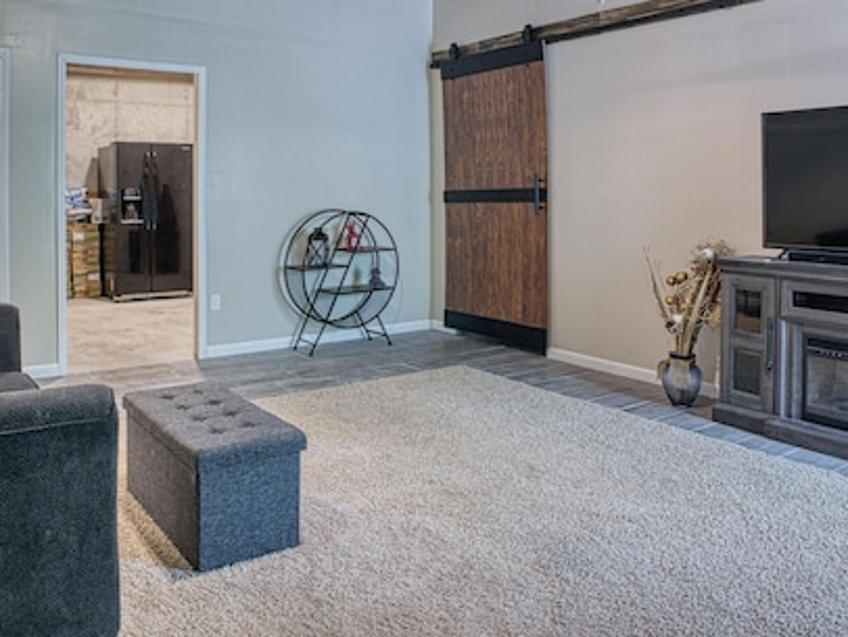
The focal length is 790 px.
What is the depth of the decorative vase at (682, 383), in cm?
434.0
